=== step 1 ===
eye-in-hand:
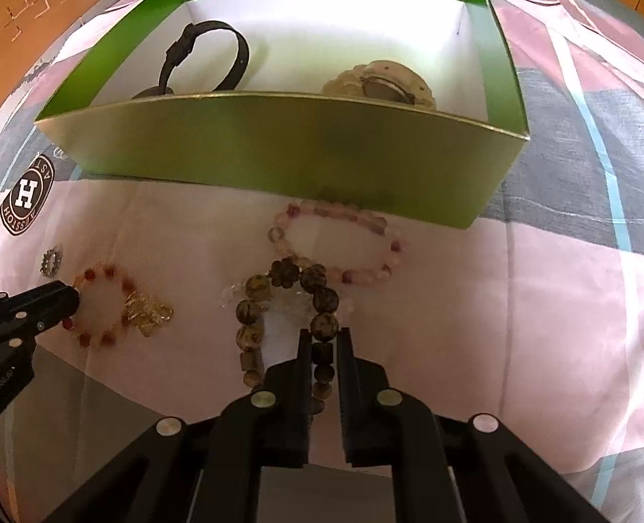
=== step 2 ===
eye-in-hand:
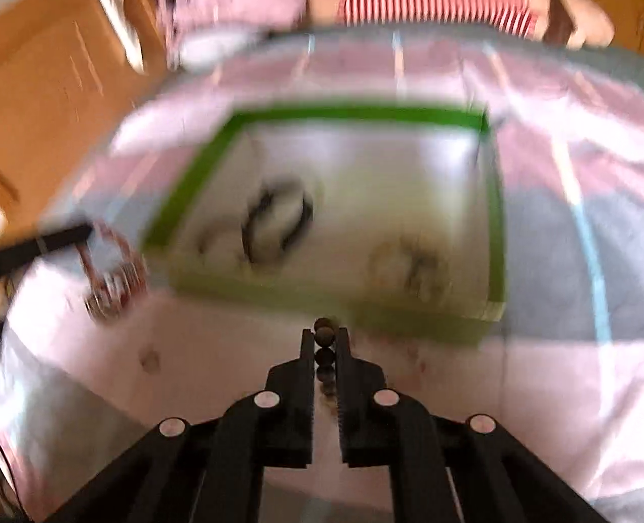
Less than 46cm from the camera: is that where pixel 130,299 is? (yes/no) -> yes
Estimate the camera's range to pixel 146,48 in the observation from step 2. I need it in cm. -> 57.2
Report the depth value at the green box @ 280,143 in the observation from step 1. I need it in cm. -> 11.9
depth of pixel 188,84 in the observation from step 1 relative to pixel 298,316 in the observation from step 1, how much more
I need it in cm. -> 6.8
